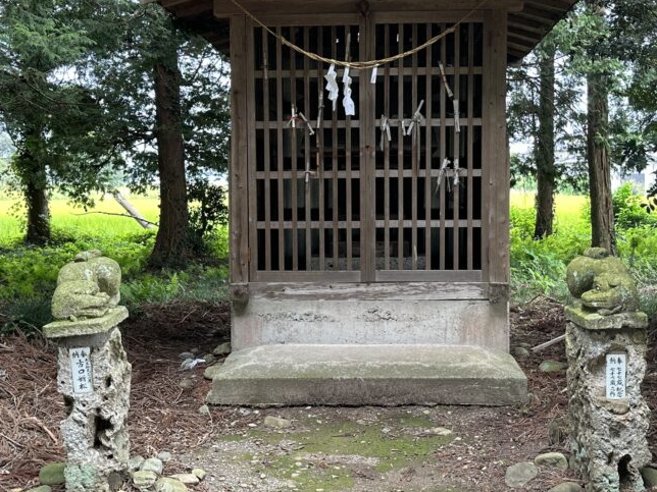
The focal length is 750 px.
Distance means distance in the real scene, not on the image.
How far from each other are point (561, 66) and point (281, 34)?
6291 mm

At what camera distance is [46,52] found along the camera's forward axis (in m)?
6.19

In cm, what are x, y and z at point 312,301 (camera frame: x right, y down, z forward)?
(-14, 49, 676)

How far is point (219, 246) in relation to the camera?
15.0 meters

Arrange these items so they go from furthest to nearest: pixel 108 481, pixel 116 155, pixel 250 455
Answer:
1. pixel 116 155
2. pixel 250 455
3. pixel 108 481

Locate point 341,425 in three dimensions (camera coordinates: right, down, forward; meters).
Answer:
(0.10, 1.36, 5.77)

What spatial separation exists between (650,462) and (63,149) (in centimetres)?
930

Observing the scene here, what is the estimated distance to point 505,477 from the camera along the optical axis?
15.4ft

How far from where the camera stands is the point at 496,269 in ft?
21.8

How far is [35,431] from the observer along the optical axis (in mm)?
5395

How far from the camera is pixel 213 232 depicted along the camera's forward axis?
51.5 ft

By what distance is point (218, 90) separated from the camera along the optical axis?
1120 centimetres

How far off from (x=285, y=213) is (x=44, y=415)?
266cm

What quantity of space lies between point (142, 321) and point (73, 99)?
293 cm

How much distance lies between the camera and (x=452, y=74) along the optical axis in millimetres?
6660

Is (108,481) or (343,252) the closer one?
(108,481)

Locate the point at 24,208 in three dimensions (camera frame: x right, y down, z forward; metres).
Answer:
(-8.94, -1.12, 22.39)

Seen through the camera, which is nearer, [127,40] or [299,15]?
[299,15]

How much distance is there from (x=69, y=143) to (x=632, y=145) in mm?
7464

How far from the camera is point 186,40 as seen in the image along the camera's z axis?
9.59 meters

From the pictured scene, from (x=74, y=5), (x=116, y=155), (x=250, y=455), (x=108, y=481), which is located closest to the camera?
(x=108, y=481)

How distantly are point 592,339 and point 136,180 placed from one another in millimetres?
10243
